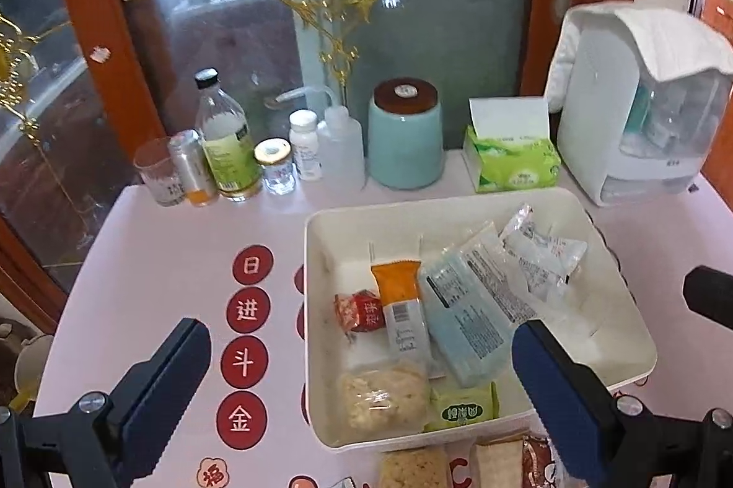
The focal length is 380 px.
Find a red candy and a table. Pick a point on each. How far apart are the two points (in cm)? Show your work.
Red candy: at (357, 310), depth ≈ 37.9 cm
Table: at (142, 268), depth ≈ 47.7 cm
Difference across the image ≈ 30.5 cm
Depth difference = 47.7 - 37.9 = 9.8 cm
Total distance = √(difference across the image² + depth difference²) = √(30.5² + 9.8²) = 32.0 cm
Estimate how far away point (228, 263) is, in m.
0.476
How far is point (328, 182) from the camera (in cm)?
54.4
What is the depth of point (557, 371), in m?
0.080
